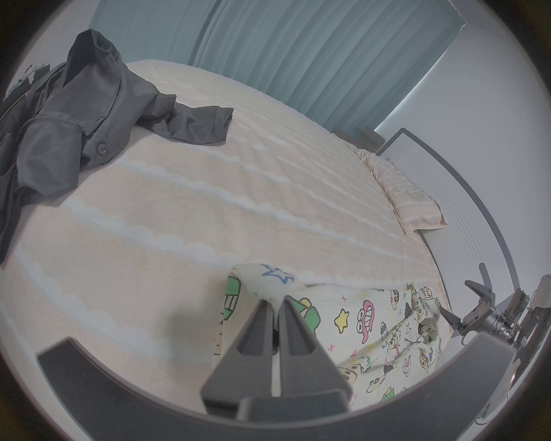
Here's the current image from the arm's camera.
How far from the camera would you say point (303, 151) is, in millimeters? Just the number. 382
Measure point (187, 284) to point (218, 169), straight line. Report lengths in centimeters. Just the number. 14.7
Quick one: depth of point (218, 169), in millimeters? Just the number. 187
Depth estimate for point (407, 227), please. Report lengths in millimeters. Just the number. 544
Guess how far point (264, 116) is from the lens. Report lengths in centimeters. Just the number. 42.5
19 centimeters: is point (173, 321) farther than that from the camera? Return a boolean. False
